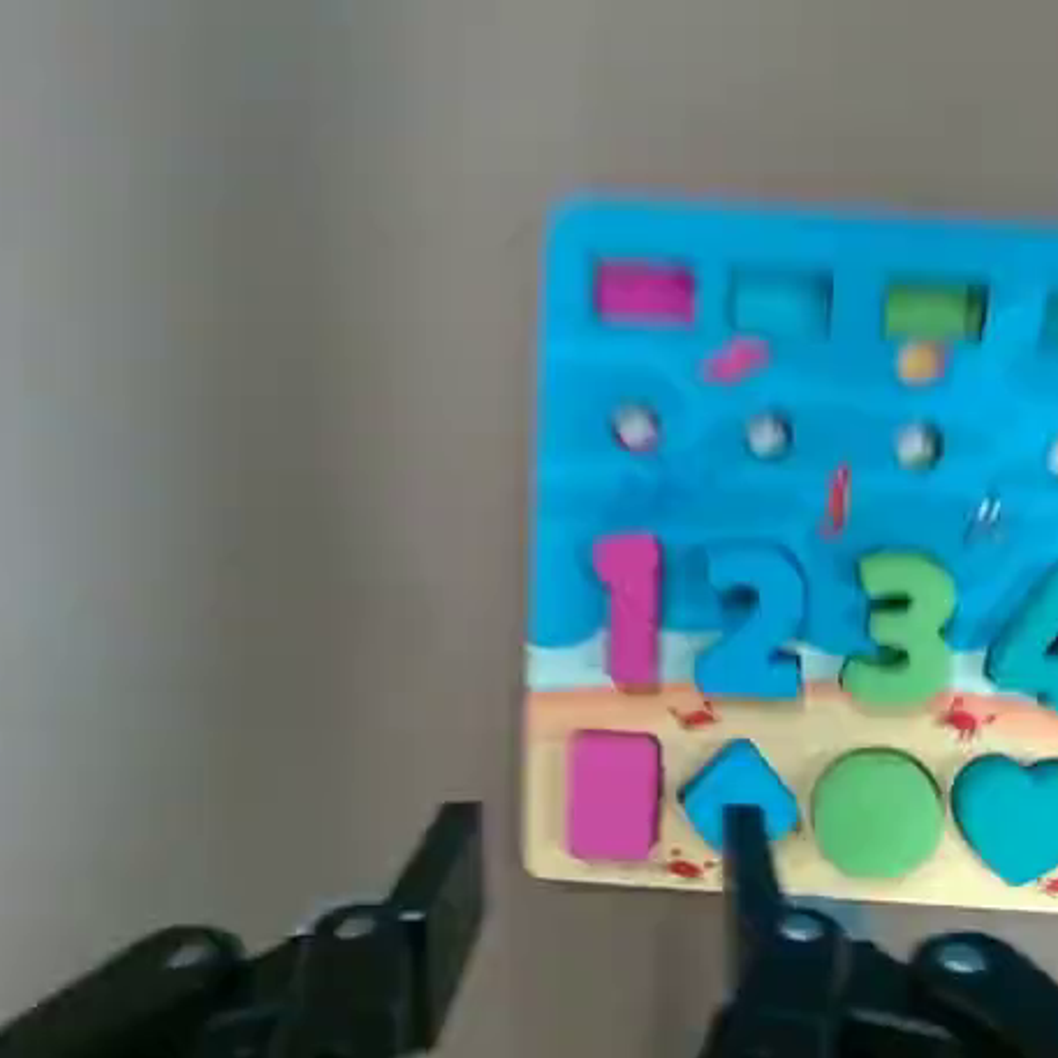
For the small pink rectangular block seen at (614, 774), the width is 2.5 centimeters.
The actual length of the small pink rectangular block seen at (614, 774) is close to 3.5 centimeters.
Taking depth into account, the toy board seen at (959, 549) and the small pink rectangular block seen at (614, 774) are 10.6 centimeters apart.
